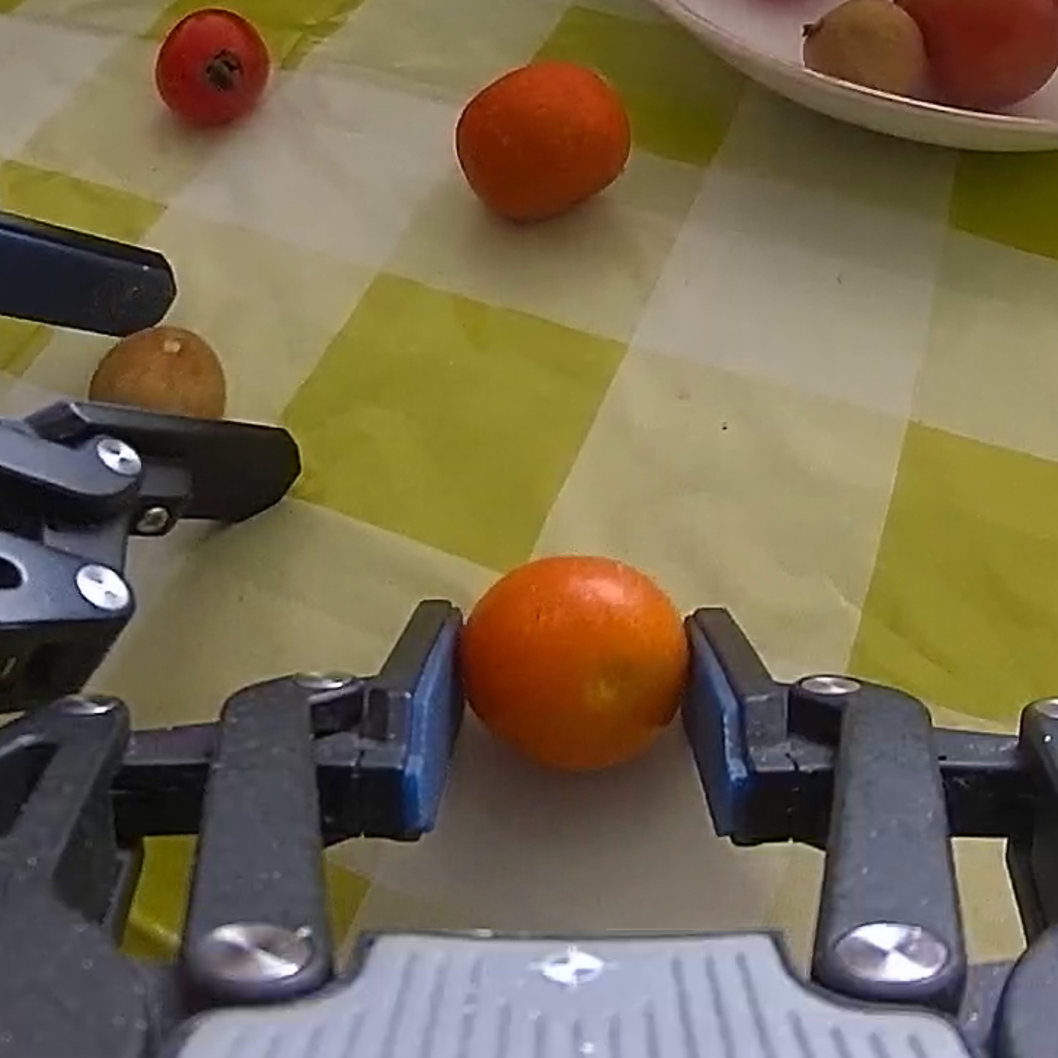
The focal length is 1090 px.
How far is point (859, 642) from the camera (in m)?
0.17
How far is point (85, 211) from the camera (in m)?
0.23
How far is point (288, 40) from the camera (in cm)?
27.9
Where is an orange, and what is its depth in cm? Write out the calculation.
Pixel: (575, 677)
Endpoints: (574, 555), (574, 773)
Span in the image = 773 - 555 = 218 px
True span ~ 2.7 cm
Depth = focal length * true span / span in the image = 1090 * 2.7 / 218 = 13.5 cm
